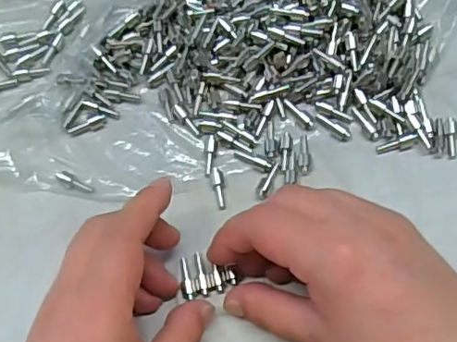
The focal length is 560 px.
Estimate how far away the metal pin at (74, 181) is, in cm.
30.9
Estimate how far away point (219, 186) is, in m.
0.30
